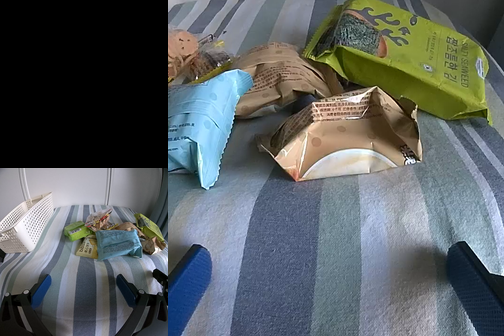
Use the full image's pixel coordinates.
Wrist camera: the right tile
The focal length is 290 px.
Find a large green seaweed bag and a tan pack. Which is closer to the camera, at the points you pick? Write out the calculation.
Large green seaweed bag: at (406, 60), depth: about 19.2 cm
Tan pack: at (345, 138), depth: about 15.8 cm
Compare the depths: 15.8 < 19.2
Closer to the camera: tan pack
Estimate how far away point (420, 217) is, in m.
0.131
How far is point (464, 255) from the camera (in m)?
0.096
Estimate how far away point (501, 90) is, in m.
0.242
